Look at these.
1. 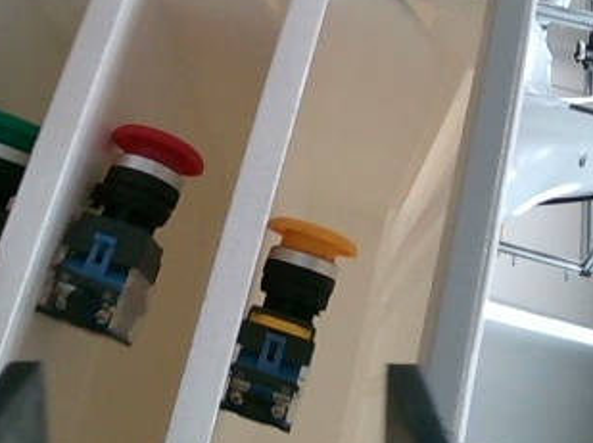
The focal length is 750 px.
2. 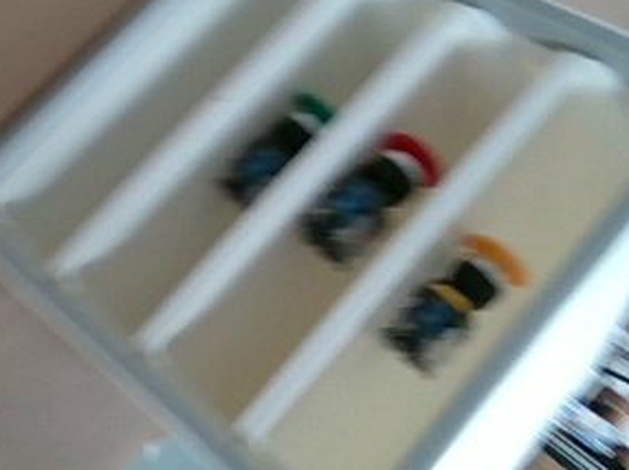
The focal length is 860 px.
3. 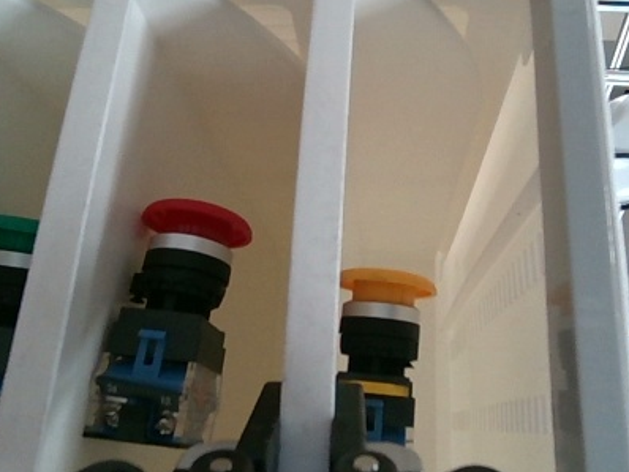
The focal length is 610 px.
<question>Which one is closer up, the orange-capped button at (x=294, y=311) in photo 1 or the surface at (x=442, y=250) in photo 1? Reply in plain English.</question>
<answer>Looking at the orange-capped button at (x=294, y=311) in photo 1 and the surface at (x=442, y=250) in photo 1, the camera sits closer to the surface at (x=442, y=250) in photo 1.</answer>
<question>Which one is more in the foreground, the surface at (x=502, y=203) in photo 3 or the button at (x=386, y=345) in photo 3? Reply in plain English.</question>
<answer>The nearer to the camera, of the surface at (x=502, y=203) in photo 3 and the button at (x=386, y=345) in photo 3, is the button at (x=386, y=345) in photo 3.</answer>
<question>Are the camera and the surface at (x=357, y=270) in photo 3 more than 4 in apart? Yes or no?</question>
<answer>Yes.</answer>
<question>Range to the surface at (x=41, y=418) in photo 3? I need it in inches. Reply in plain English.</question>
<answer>The surface at (x=41, y=418) in photo 3 appears at a camera distance of 6.0 in.</answer>
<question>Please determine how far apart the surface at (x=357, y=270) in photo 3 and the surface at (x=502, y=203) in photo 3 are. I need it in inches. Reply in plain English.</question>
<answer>distance from the surface at (x=357, y=270) in photo 3 to the surface at (x=502, y=203) in photo 3 is roughly 3.2 in</answer>
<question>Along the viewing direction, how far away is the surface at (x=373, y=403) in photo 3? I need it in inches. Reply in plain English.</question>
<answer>The surface at (x=373, y=403) in photo 3 lies at roughly 8.2 in from the camera.</answer>
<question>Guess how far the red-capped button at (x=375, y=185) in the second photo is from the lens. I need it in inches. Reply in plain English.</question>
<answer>By my estimate, the red-capped button at (x=375, y=185) in the second photo is 19.3 in from the camera.</answer>
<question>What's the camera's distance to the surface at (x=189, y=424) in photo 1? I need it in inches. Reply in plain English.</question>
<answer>Looking through the camera, the surface at (x=189, y=424) in photo 1 is about 8.4 in away.</answer>
